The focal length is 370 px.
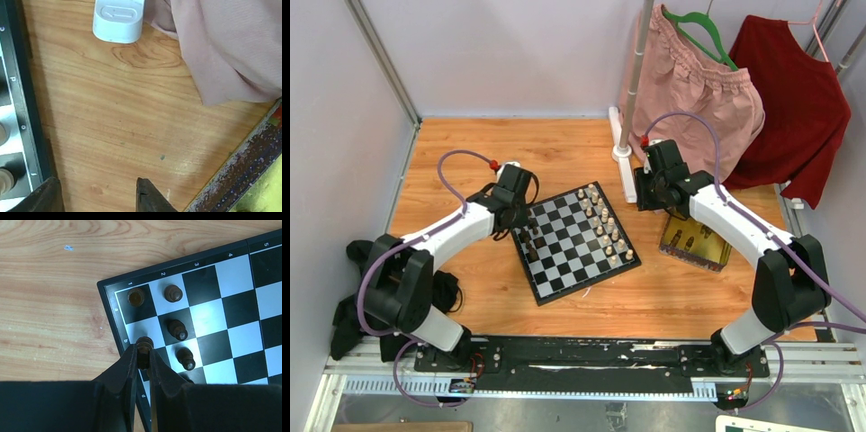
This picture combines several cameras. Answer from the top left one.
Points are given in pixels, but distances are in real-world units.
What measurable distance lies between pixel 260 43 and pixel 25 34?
0.144 metres

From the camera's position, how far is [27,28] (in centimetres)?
24.7

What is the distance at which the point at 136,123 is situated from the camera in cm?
25.6

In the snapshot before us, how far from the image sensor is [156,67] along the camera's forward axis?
9.91 inches

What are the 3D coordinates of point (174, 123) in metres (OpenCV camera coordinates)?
(0.022, 0.012, 0.256)

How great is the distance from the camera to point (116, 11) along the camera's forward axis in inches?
8.72

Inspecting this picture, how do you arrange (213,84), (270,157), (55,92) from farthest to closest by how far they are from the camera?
(55,92), (213,84), (270,157)

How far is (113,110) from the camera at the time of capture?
10.04 inches

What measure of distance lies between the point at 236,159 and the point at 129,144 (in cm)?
7.1

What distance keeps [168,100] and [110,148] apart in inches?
2.01

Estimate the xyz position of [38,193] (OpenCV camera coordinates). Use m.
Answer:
(-0.034, 0.029, 0.119)

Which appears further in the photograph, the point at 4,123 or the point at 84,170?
the point at 84,170

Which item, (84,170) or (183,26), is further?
(84,170)

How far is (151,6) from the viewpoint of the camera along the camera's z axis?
0.791ft

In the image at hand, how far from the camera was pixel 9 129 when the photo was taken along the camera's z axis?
0.240 meters

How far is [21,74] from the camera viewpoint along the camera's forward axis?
0.235 m

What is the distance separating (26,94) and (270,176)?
0.560ft

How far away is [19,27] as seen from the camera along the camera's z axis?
0.235 metres

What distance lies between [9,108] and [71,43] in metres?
0.060

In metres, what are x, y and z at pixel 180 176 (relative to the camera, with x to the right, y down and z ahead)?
(0.027, 0.050, 0.260)

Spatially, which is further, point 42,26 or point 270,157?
point 42,26

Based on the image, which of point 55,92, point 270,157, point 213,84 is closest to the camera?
point 270,157

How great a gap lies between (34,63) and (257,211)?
0.184 m
